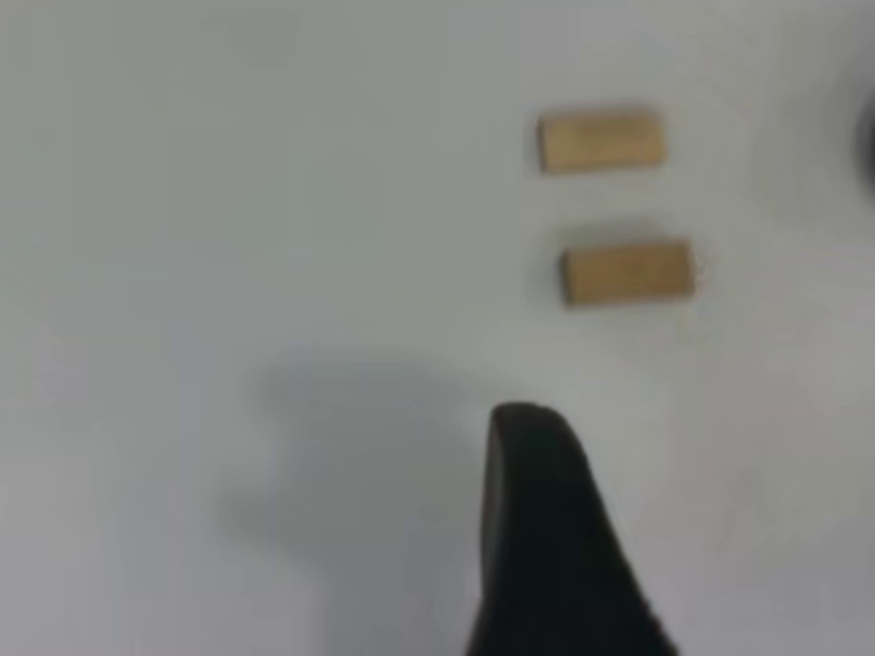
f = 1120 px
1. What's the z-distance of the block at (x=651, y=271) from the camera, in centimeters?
approximately 55.8 centimeters
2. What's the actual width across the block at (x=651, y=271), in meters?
approximately 0.027 meters
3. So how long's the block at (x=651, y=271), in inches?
approximately 2.4 inches
